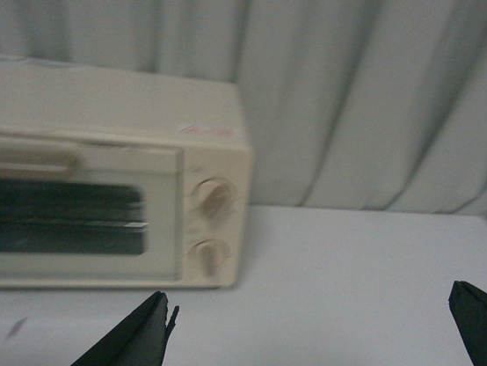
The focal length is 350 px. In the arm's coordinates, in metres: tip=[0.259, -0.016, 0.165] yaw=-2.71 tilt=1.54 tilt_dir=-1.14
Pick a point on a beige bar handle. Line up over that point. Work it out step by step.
Beige bar handle: at (3, 163)
Going straight down, the gripper lands: below the image
Gap right in the image ≈ -0.201 m
Gap up in the image ≈ 0.168 m
Image right, in the arm's axes = (cos(yaw), sin(yaw)) = (cos(-2.71), sin(-2.71)) = (-0.908, -0.418)
Image up, in the arm's axes = (-sin(yaw), cos(yaw)) = (0.418, -0.908)
Move = gap right * image right + gap up * image up = -0.201 * (-0.908, -0.418) + 0.168 * (0.418, -0.908) = (0.253, -0.069) m
Goal = tip + move = (0.259, -0.016) + (0.253, -0.069) = (0.512, -0.085) m
Distance to move = sqrt(0.253^2 + (-0.069)^2) = 0.262 m
Lined up before the move (within 0.02 m)? 0.262 >= 0.02, so no
